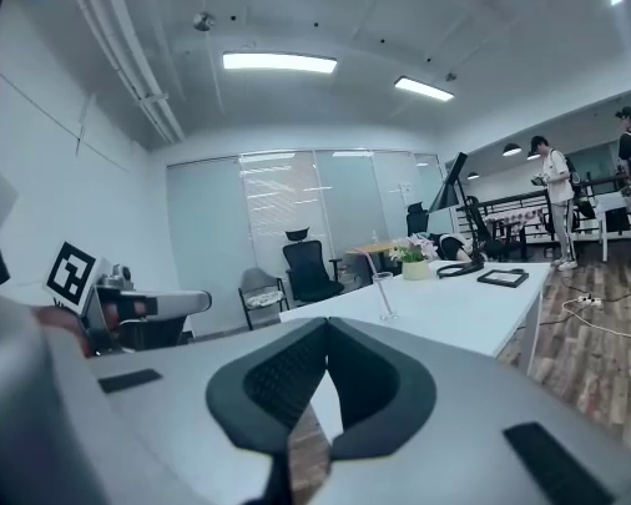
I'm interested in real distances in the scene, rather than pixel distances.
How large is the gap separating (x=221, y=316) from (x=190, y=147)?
2.422 m

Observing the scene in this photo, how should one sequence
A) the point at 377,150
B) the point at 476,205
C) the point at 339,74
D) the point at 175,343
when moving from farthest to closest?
the point at 377,150 > the point at 339,74 > the point at 476,205 > the point at 175,343

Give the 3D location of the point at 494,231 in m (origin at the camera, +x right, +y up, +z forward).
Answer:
(2.457, 0.226, 1.947)

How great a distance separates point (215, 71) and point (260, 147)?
1.214 m

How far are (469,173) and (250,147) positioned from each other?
5.018 meters

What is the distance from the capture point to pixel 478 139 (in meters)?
2.566

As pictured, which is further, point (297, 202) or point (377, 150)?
point (377, 150)

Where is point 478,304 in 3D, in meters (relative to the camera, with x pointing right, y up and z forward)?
(0.453, -0.162, 0.422)

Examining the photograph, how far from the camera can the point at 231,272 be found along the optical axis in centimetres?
247.9

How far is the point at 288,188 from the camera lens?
266.9 centimetres

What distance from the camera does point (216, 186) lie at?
2.398 meters

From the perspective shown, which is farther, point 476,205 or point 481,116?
point 481,116

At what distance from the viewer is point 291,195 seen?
105.64 inches

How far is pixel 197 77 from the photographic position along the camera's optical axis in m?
1.778

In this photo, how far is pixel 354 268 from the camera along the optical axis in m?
2.868

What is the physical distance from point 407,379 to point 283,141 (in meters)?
3.137

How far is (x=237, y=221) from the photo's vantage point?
2491mm

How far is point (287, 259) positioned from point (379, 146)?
267.0cm

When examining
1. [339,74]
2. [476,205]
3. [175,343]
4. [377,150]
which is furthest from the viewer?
[377,150]

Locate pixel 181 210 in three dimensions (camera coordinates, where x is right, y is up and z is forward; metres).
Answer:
(-1.848, 0.535, 2.279)

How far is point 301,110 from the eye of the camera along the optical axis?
263.8 cm

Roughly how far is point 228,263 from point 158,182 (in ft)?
5.031

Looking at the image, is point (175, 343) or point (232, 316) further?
point (232, 316)
